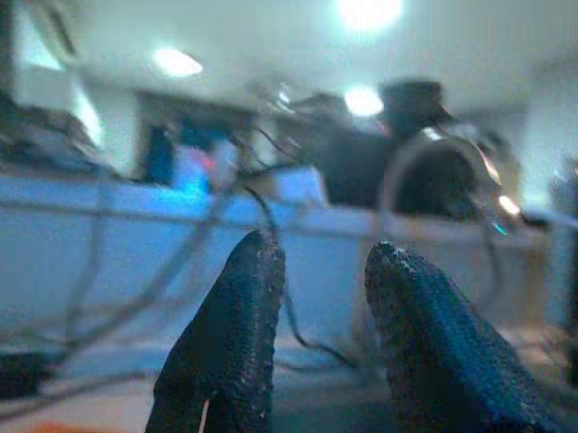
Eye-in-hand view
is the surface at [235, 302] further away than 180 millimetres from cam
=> No
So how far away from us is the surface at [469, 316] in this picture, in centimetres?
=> 6.8 centimetres
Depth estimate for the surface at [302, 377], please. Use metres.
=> 0.547 metres
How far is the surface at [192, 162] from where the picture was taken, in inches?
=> 23.0 inches
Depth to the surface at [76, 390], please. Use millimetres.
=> 449 millimetres
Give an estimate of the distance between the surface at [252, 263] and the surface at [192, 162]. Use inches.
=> 20.6 inches
